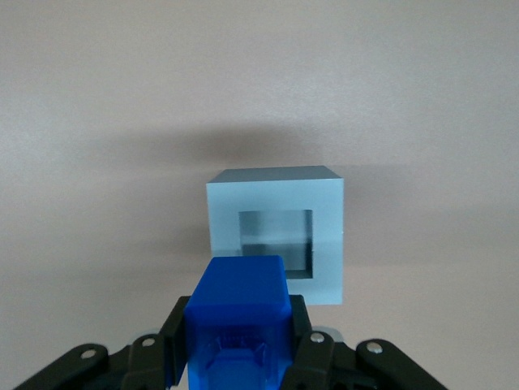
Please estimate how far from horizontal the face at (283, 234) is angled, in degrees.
4°
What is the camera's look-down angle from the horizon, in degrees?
79°
